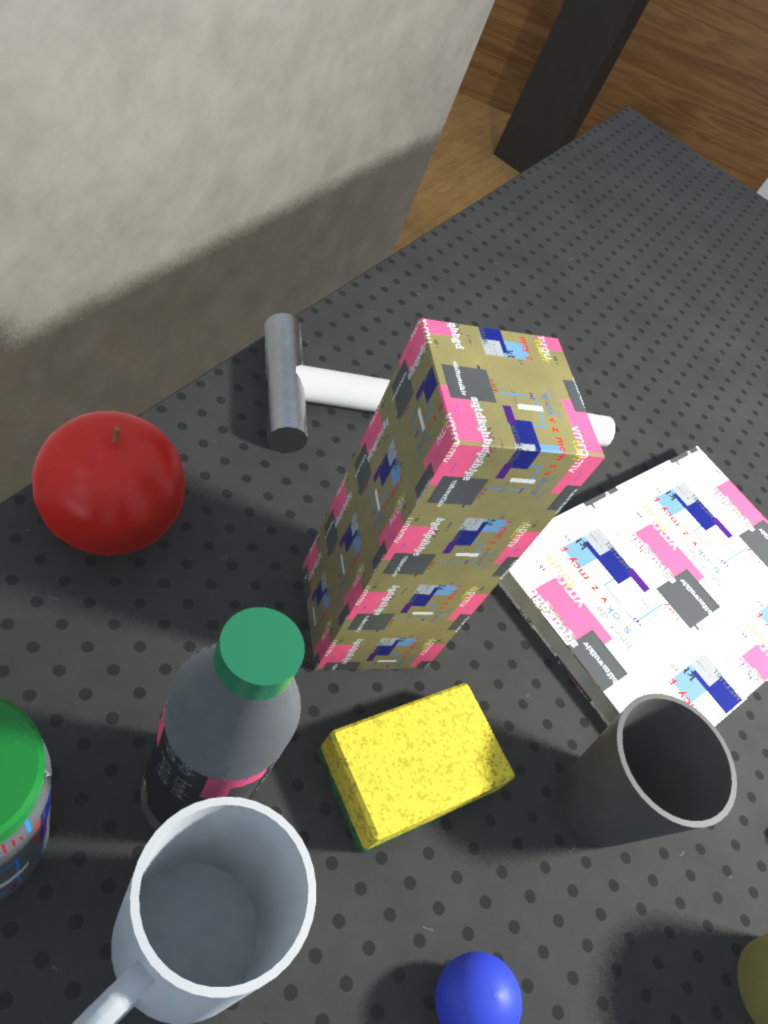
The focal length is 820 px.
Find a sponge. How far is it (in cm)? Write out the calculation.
Position in the image: (413, 765)
Opposite edges: (336, 797), (489, 727)
Span in the image = √((489 − 336)² + (797 − 727)²) = 168 px
Actual span ≈ 9.2 cm
Distance from the camera = focal length × actual span / span in the image = 820 × 9.2 / 168 = 44.9 cm
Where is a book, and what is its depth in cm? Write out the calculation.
Position in the image: (654, 590)
Opposite edges: (591, 499), (745, 699)
Span in the image = √((745 − 591)² + (699 − 499)²) = 252 px
Actual span ≈ 17.1 cm
Distance from the camera = focal length × actual span / span in the image = 820 × 17.1 / 252 = 55.6 cm
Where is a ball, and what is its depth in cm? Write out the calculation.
Position in the image: (478, 991)
Opposite edges: (436, 987), (518, 987)
Span in the image = 518 − 436 = 82 px
Actual span ≈ 3.7 cm
Distance from the camera = focal length × actual span / span in the image = 820 × 3.7 / 82 = 37.0 cm
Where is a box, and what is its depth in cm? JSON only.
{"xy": [444, 493], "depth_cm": 34.0}
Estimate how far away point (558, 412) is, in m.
0.343
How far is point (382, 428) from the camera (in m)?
0.386
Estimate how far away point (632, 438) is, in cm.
68.9
